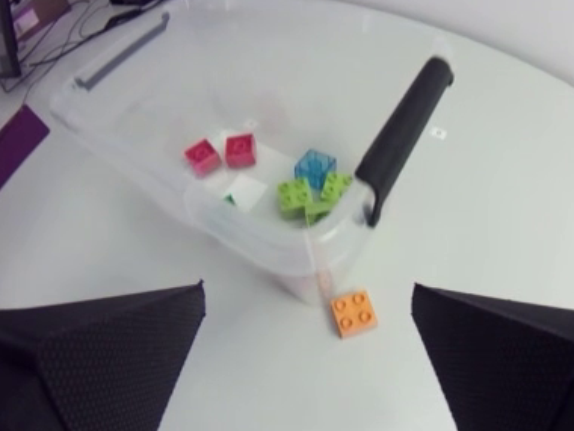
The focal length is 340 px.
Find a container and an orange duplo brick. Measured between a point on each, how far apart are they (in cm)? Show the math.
Container: at (260, 64), depth ~ 32.0 cm
Orange duplo brick: at (354, 315), depth ~ 26.8 cm
Gap in the image plane ~ 24.5 cm
Depth gap = 32.0 - 26.8 = 5.2 cm
Distance = sqrt(gap in the image plane**2 + depth gap**2) = sqrt(24.5**2 + 5.2**2) = 25.0 cm
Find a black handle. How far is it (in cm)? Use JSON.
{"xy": [388, 153], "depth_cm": 14.5}
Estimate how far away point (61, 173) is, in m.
0.431
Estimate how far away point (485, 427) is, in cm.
5.8
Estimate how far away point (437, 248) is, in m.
0.313
